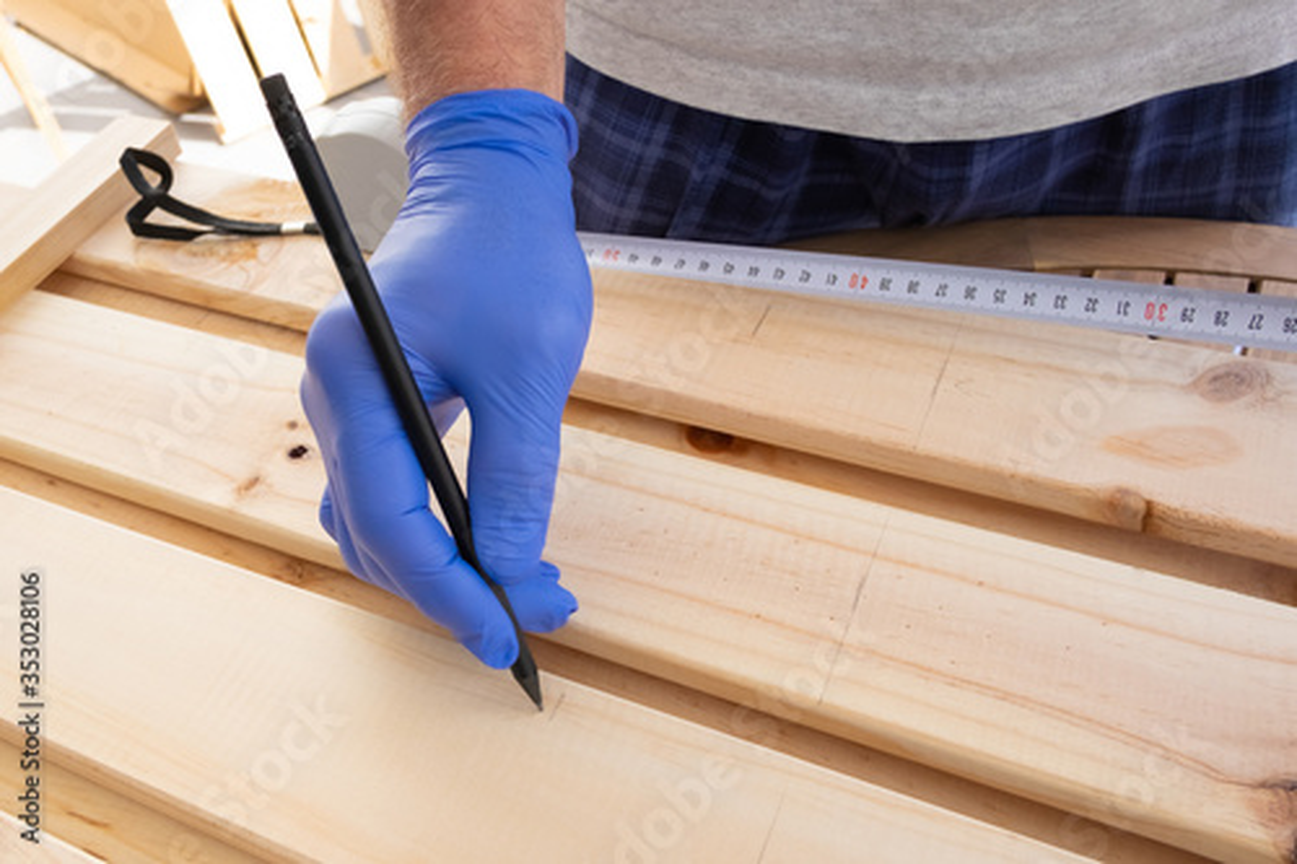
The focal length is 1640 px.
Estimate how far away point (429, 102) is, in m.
0.54
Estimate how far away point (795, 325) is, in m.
0.56
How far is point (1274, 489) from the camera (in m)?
0.49
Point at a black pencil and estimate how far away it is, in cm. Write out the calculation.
Position in the image: (387, 346)
Edge pixels: (273, 76), (538, 704)
Apparent size = sqrt((538 - 273)^2 + (704 - 76)^2) = 682 px
Actual size: about 18.5 cm
Distance = focal length * actual size / apparent size = 1640 * 18.5 / 682 = 44.5 cm
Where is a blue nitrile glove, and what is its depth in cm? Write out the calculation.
Position in the image: (463, 351)
Edge pixels: (437, 621), (494, 92)
Apparent size = sqrt((494 - 437)^2 + (621 - 92)^2) = 532 px
Actual size: about 15.7 cm
Distance = focal length * actual size / apparent size = 1640 * 15.7 / 532 = 48.4 cm
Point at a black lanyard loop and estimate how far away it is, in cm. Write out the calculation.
Position in the image: (182, 208)
Edge pixels: (123, 172), (317, 232)
Apparent size = sqrt((317 - 123)^2 + (232 - 172)^2) = 203 px
Actual size: about 7.9 cm
Distance = focal length * actual size / apparent size = 1640 * 7.9 / 203 = 63.8 cm
